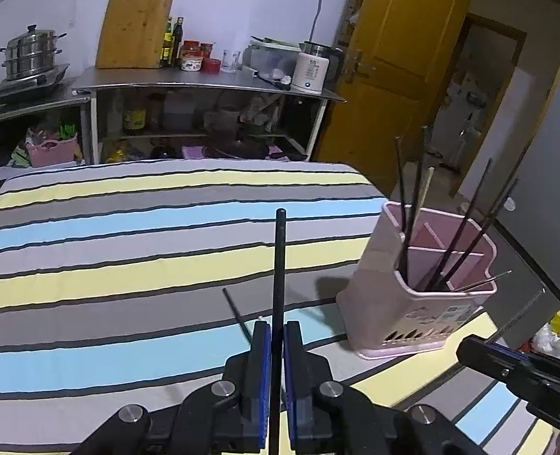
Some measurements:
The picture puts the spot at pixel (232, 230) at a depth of 41.0 cm.
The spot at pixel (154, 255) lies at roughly 34.1 cm from the camera.
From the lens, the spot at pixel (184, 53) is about 122.6 cm away.
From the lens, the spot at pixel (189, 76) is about 110.3 cm away.
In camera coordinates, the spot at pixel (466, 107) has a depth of 314.8 cm.
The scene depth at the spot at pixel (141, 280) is 30.7 cm.
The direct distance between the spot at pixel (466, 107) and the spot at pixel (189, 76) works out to 361.5 cm.
